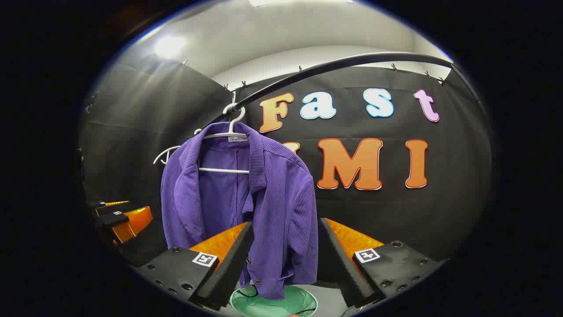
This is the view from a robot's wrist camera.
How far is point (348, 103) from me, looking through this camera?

Around 79.7 centimeters

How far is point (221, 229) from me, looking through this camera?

Around 31.3 centimeters

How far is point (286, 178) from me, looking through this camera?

Around 31.1 centimeters

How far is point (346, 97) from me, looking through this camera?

Around 81.2 centimeters

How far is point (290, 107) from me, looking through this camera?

Around 101.9 centimeters

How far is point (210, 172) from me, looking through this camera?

Around 32.2 centimeters

